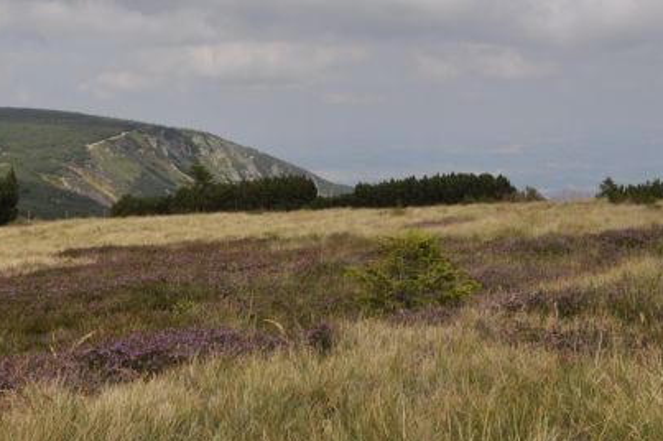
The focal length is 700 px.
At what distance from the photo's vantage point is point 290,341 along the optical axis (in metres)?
7.63

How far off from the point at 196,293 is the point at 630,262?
28.0 ft

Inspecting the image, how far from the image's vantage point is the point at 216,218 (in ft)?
158

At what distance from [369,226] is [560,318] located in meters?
25.0

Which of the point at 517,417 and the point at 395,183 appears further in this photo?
the point at 395,183

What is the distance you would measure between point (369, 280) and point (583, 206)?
29241 mm

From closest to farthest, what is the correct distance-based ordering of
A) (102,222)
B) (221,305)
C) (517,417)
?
(517,417)
(221,305)
(102,222)

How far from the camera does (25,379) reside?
21.4 ft

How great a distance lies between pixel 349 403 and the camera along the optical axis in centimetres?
430

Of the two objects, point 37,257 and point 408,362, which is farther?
point 37,257

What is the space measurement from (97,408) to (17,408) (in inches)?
30.5

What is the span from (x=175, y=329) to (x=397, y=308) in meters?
3.44

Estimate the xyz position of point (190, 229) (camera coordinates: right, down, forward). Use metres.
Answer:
(-7.62, 0.51, 37.05)

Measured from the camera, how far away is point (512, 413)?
3.69 metres

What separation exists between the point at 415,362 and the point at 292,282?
1045 cm

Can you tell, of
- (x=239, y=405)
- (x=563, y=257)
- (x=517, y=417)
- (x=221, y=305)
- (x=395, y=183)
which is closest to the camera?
(x=517, y=417)

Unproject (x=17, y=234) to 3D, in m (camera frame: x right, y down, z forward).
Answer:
(-18.71, 0.86, 40.61)

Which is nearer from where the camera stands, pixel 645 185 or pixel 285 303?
pixel 285 303

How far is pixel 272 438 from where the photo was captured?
3.92 m

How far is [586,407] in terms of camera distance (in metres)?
3.76

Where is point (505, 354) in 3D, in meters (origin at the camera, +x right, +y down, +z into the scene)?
(1.39, 1.08, 5.61)

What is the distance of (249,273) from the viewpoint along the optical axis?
17.5 m

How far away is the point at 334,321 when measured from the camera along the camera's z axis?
29.6ft
